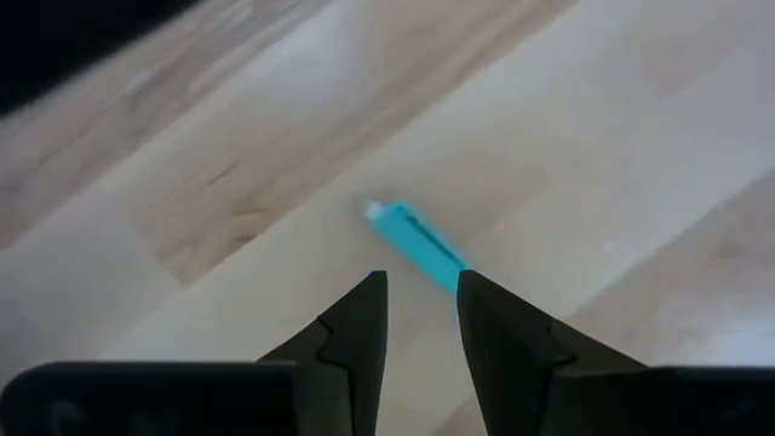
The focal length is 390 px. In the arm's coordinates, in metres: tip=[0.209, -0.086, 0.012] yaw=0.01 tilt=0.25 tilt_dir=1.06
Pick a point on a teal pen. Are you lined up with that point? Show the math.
Teal pen: pixel (417, 242)
Spot straight below the gripper: (410, 267)
Error right in the picture: about 0.001 m
Error up in the picture: about 0.009 m
Picture right, in the arm's axes = (cos(yaw), sin(yaw)) = (cos(0.01), sin(0.01)) = (1.000, 0.010)
Picture up, in the arm's axes = (-sin(yaw), cos(yaw)) = (-0.010, 1.000)
Move = error right * picture right + error up * picture up = 0.001 * (1.000, 0.010) + 0.009 * (-0.010, 1.000) = (0.001, 0.009) m
New position = tip + move = (0.209, -0.086) + (0.001, 0.009) = (0.210, -0.077) m
Length of the move = sqrt(0.001^2 + 0.009^2) = 0.009 m
Lined up (within 0.02 m)? 0.009 < 0.02, so yes
